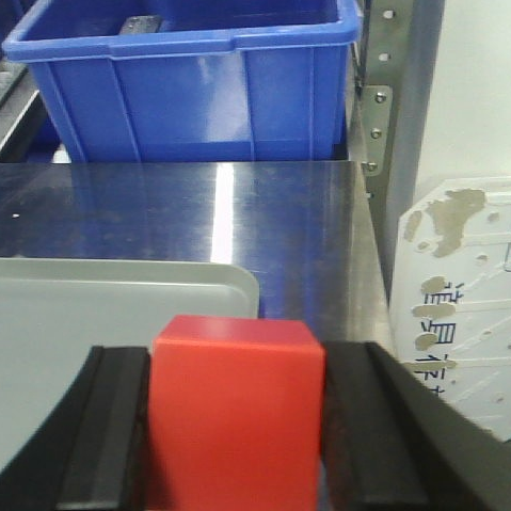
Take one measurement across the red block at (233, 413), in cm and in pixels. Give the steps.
Actual size ≈ 3.2 cm
Endpoints: (148, 412), (320, 416)
Apparent size = √((320 − 148)² + (416 − 412)²) = 172 px
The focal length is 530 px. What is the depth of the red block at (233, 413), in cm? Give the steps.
Distance = focal length × actual size / apparent size = 530 × 3.2 / 172 = 9.9 cm
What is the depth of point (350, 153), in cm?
58.5
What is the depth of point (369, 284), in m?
0.411
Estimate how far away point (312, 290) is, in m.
0.408
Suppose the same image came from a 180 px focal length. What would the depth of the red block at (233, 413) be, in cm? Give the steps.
Distance = focal length × actual size / apparent size = 180 × 3.2 / 172 = 3.3 cm
